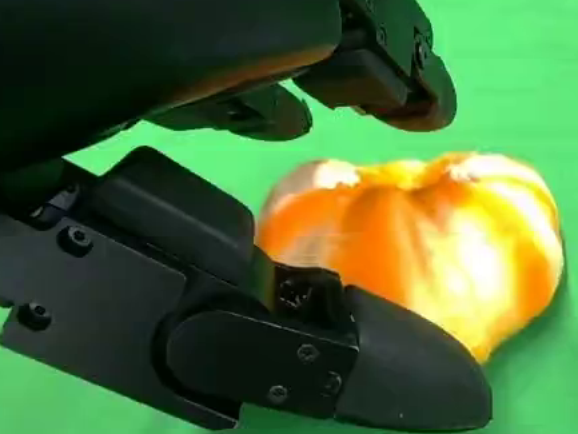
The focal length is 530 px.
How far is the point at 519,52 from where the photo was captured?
0.919ft

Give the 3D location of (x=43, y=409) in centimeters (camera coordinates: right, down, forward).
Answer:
(-8.8, 7.0, 20.4)

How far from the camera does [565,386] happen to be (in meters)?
0.145

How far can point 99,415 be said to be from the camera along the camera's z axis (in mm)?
193

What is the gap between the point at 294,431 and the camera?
165 millimetres

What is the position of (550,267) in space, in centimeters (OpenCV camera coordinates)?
(7.8, 1.5, 14.9)

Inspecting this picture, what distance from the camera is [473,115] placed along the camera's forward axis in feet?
0.831

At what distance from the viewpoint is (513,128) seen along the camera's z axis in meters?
0.235

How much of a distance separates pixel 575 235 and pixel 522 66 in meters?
0.129

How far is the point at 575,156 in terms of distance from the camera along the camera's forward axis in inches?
8.21

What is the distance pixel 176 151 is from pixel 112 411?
16.6 cm

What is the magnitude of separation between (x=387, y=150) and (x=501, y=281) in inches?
4.82

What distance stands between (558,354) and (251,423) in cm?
9.8

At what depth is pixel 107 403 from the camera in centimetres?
19.6

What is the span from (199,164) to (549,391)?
213 millimetres

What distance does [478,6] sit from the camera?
33.5 centimetres

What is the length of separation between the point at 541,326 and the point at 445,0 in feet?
0.902

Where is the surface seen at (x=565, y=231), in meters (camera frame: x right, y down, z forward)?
(0.101, 0.006, 0.183)
